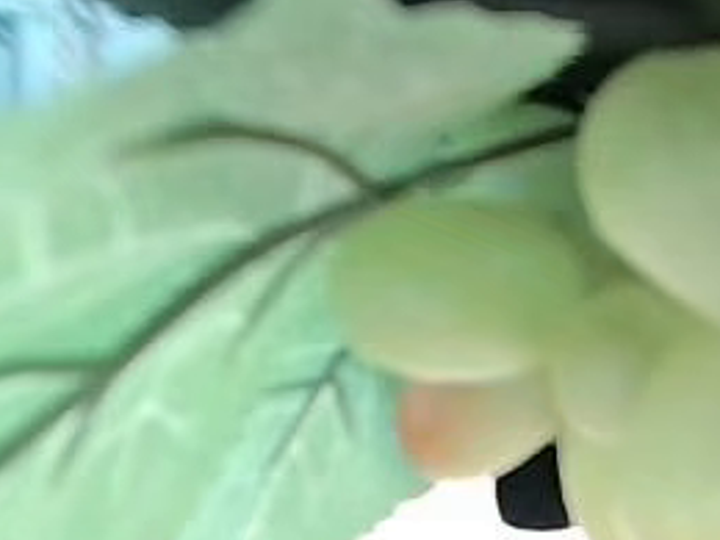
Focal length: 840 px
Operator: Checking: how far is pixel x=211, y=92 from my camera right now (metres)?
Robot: 0.072 metres
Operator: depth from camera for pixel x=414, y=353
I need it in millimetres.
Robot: 77 millimetres
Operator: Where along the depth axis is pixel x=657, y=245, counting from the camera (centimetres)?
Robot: 6.3 centimetres
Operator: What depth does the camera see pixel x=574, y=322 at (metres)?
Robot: 0.071 metres
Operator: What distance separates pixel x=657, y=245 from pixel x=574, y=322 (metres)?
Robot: 0.012 metres
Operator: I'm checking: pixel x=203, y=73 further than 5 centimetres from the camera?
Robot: yes
